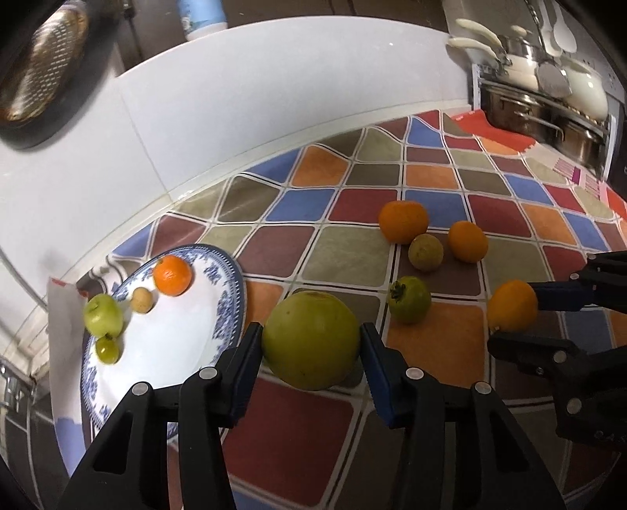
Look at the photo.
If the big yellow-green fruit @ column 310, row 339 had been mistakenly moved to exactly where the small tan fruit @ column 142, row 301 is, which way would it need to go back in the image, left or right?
right
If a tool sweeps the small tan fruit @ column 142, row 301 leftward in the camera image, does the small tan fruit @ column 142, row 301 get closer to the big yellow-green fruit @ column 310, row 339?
no
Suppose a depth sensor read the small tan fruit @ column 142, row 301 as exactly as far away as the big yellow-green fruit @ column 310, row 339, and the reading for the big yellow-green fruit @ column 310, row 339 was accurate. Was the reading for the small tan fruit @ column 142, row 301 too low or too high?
too low
